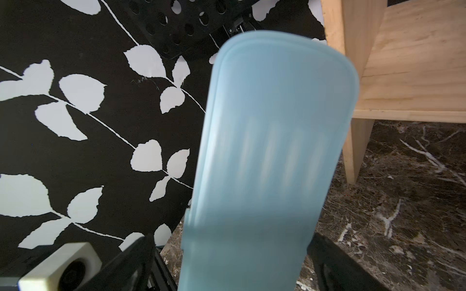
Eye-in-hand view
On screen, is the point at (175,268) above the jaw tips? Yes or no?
No.
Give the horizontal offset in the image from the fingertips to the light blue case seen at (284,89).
Close to 1.0 in to the right.
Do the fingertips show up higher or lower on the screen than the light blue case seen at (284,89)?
The fingertips are lower in the camera image.
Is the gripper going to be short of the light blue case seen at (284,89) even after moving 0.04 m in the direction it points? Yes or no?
No
